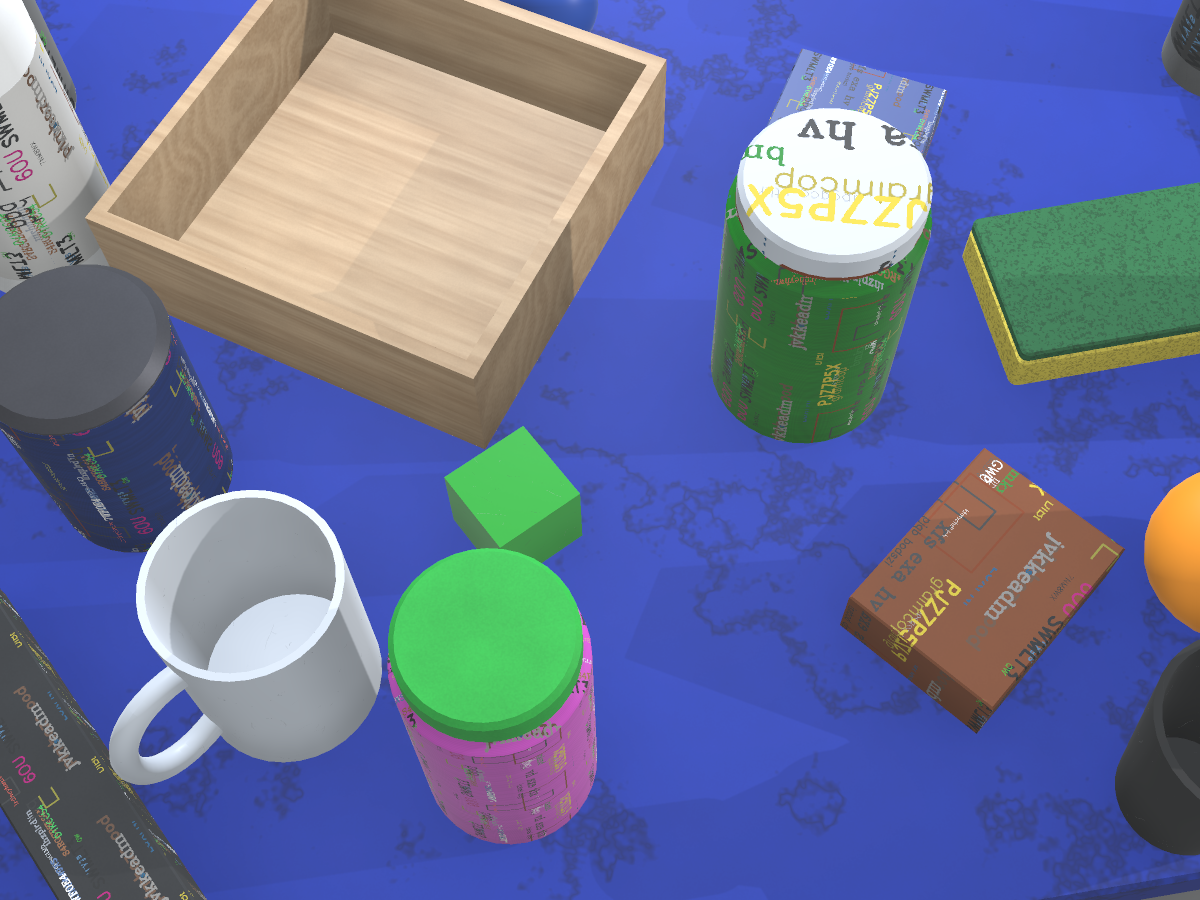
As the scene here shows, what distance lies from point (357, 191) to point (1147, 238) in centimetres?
36.3

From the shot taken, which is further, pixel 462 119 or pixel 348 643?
pixel 462 119

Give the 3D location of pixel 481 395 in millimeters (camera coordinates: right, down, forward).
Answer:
(-49, -22, 618)

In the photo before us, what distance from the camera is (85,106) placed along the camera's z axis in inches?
29.43

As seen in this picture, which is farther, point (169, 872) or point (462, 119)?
point (462, 119)

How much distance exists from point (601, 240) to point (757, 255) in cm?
15.4

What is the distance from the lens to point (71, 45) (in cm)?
76.7

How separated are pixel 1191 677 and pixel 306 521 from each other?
323 mm

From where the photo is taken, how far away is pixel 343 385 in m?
0.664

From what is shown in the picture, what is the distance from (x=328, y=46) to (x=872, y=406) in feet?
1.099

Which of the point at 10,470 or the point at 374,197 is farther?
the point at 374,197

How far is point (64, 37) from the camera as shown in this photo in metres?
0.769

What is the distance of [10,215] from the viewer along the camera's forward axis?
63.9 centimetres

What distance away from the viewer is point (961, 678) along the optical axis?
56.9 cm

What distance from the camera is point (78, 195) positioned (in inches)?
25.88

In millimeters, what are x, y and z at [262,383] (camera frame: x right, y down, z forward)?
(-150, -30, 670)

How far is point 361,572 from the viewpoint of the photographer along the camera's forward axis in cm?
62.6
